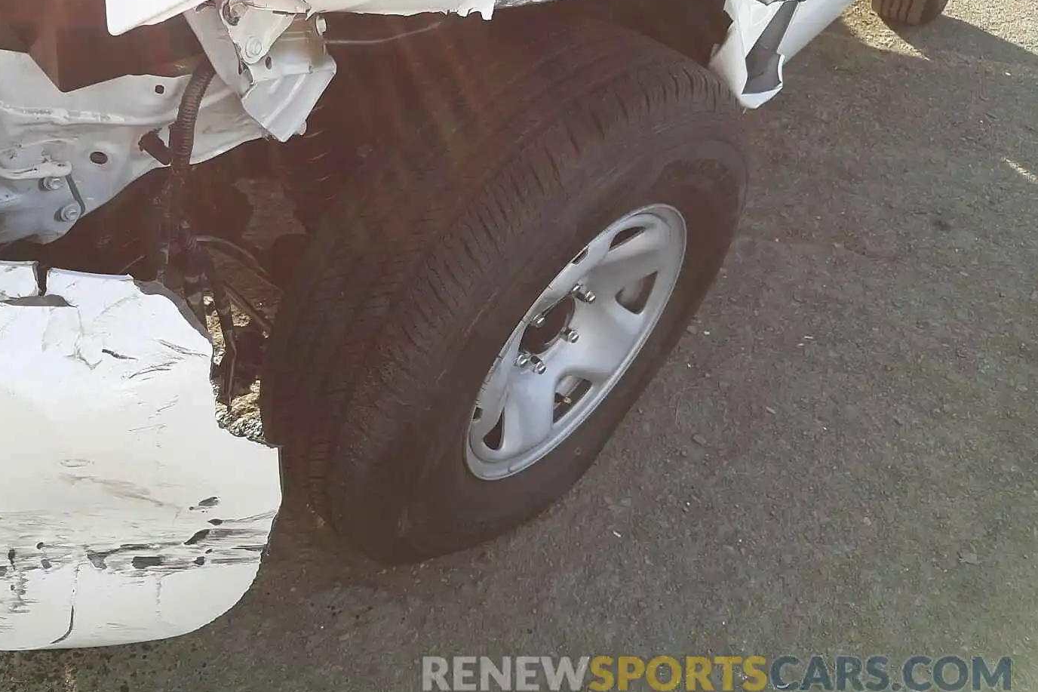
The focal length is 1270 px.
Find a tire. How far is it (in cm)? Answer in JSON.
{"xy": [484, 270], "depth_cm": 150.5}
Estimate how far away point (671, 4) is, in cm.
177.0
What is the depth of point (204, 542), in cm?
140.1
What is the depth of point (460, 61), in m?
1.586
